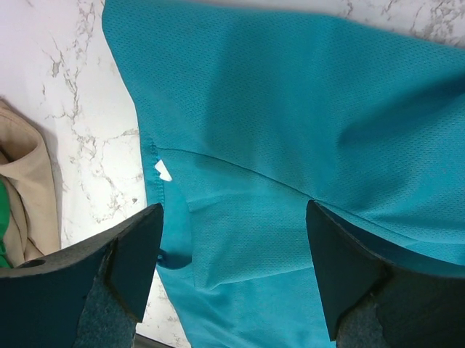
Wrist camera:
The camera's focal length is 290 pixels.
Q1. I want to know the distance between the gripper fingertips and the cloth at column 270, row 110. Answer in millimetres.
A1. 58 millimetres

